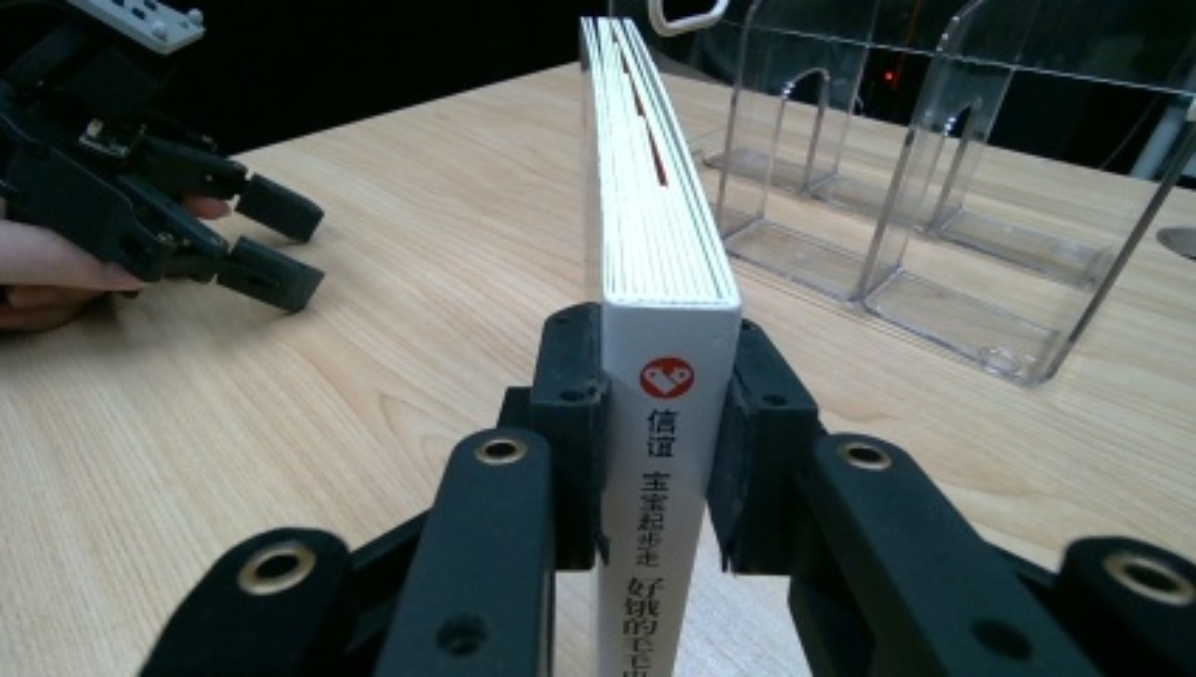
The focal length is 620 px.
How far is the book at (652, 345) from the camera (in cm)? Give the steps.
Real span ≈ 1.7 cm
Edges: (601, 347), (734, 343)
Span in the image = √((734 - 601)² + (347 - 343)²) = 133 px
Depth = focal length · real span / span in the image = 620 · 1.7 / 133 = 7.9 cm
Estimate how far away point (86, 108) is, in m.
0.24
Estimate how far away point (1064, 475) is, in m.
0.21
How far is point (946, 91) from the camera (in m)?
0.24
